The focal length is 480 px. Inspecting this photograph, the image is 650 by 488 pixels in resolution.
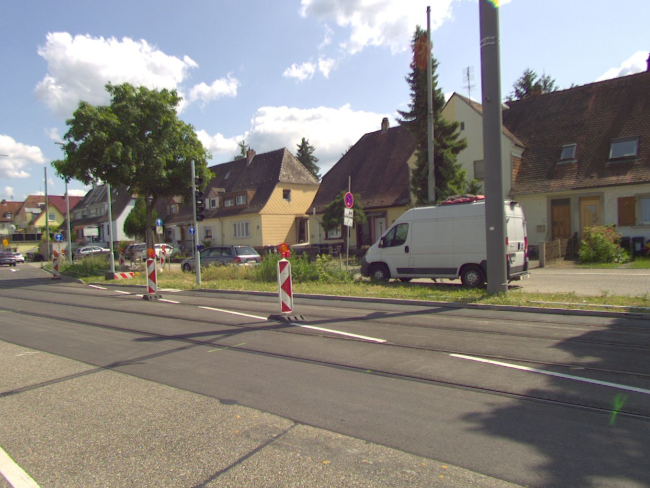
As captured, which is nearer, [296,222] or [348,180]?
[348,180]

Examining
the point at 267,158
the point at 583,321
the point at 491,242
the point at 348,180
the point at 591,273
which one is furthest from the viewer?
the point at 267,158

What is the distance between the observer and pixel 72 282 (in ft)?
78.3

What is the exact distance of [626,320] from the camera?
8.96 meters

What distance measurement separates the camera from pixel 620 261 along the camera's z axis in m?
21.0

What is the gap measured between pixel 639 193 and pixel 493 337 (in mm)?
20188

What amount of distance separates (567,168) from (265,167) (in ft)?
86.1

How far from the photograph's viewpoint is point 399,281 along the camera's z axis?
50.2 feet

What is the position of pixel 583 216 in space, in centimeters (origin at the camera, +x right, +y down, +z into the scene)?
(1286, -131, 2533)

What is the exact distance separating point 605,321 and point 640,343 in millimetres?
1768

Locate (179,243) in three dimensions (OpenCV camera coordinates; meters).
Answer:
(-15.21, -0.07, 48.55)

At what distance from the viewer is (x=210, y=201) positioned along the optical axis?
4568 centimetres

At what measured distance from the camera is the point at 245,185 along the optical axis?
4488 cm

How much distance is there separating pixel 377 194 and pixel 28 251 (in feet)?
222

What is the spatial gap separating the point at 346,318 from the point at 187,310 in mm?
4449

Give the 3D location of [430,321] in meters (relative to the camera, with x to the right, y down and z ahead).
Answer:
(2.04, 1.47, 9.58)

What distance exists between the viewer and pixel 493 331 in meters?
8.48

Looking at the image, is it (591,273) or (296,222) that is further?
(296,222)

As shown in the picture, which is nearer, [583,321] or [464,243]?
[583,321]

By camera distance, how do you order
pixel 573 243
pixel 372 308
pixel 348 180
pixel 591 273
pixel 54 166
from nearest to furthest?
pixel 372 308 → pixel 591 273 → pixel 573 243 → pixel 54 166 → pixel 348 180

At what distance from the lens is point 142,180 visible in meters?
24.8

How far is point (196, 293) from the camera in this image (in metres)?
16.2

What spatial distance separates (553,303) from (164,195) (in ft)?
74.4
